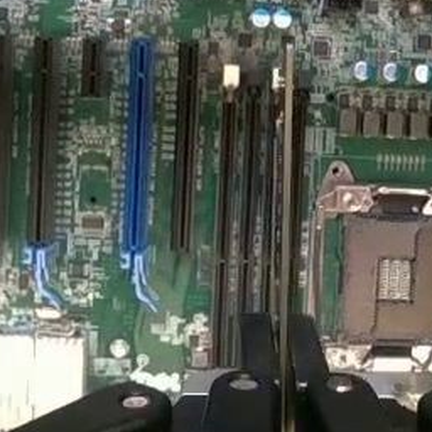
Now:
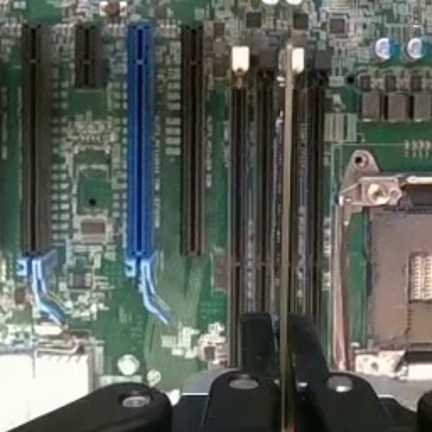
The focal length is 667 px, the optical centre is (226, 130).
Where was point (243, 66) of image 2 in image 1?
[234, 82]
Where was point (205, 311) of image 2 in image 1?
[191, 302]
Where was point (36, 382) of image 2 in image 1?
[35, 361]
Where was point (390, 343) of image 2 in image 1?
[358, 338]
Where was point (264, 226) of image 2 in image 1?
[246, 227]
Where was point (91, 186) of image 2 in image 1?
[93, 185]
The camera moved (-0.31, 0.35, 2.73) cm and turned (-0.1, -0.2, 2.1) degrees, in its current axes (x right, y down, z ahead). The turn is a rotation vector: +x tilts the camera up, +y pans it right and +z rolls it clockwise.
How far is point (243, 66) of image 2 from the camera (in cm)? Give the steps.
In image 1: (234, 82)
Lens distortion: small
Without the rotation = (234, 82) rotated by (0.1, 0.2, -2.1) degrees = (235, 81)
Shift in y = 81 − 66 = 15 px
Pixels from centre = 81 − 130 = -49 px
Depth = (focal length × move down − pixels from centre × move ahead) ÷ shift = (667 × 0.35 − (-49) × 2.73) ÷ 15 = (233.45 − (-133.77)) ÷ 15 = 367.22 ÷ 15 = 24.5 cm
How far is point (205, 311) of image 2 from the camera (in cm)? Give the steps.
In image 1: (191, 302)
Lens distortion: small
Without the rotation = (191, 302) rotated by (0.1, 0.2, -2.1) degrees = (200, 302)
Shift in y = 302 − 311 = -9 px, too small to triangulate
Depth by eye ≈ 26.6 cm
